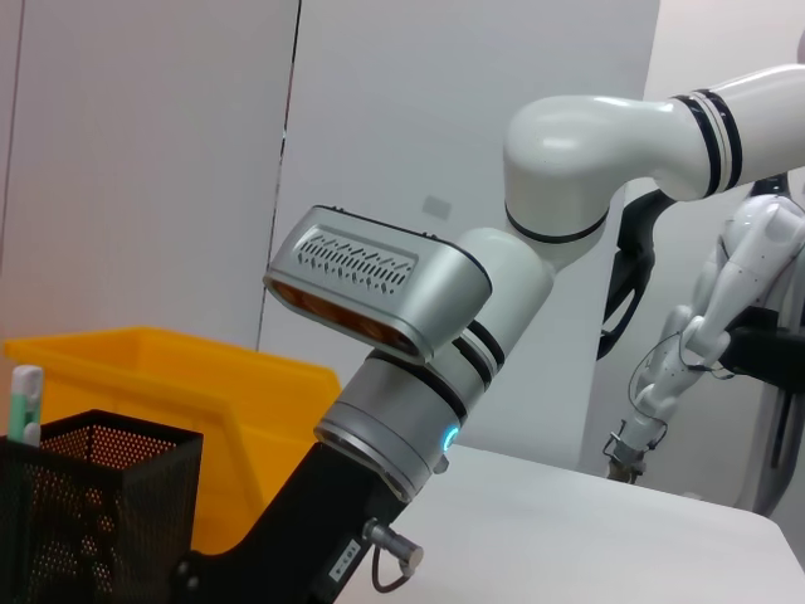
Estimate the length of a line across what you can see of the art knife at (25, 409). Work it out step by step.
True size ≈ 3.9 cm
Edge pixels: (23, 444), (28, 365)
Apparent size = √((28 − 23)² + (444 − 365)²) = 79 px
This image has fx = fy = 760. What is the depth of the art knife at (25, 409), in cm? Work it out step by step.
Distance = focal length × true size ÷ apparent size = 760 × 3.9 ÷ 79 = 37.5 cm
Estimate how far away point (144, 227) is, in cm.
69.3
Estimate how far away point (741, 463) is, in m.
2.356
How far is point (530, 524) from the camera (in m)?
0.647
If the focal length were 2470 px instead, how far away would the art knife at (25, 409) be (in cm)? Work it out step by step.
Distance = focal length × true size ÷ apparent size = 2470 × 3.9 ÷ 79 = 121.9 cm
